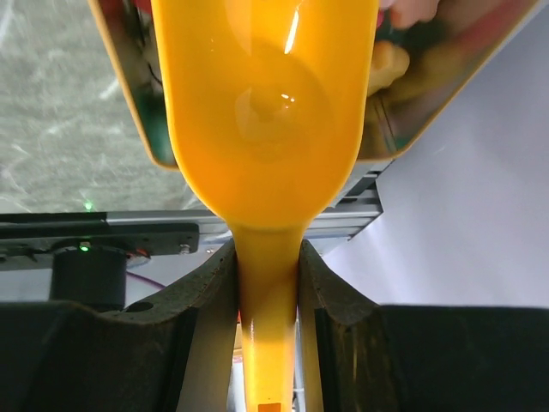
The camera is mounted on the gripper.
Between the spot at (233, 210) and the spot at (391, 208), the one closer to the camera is the spot at (233, 210).
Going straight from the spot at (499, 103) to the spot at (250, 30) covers 7.9 inches.
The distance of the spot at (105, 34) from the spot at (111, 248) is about 10.6 inches.
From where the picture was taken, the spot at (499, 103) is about 8.7 inches away.
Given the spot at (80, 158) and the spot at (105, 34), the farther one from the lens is the spot at (80, 158).
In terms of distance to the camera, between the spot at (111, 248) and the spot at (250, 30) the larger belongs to the spot at (111, 248).
